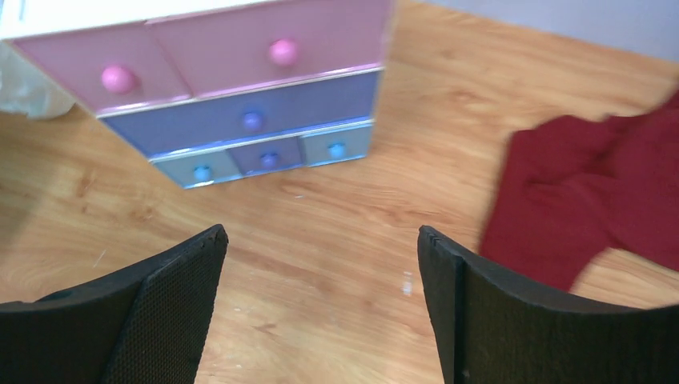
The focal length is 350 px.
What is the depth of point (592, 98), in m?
0.459
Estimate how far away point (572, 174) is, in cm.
40.8
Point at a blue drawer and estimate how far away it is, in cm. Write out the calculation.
Location: (246, 116)
Endpoints: (123, 137), (375, 94)
Apparent size = √((375 - 123)² + (137 - 94)²) = 256 px
Physical size ≈ 22.3 cm
Depth = focal length × physical size / apparent size = 350 × 22.3 / 256 = 30.5 cm
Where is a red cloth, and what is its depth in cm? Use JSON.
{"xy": [588, 199], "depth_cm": 38.4}
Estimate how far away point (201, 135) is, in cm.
31.9
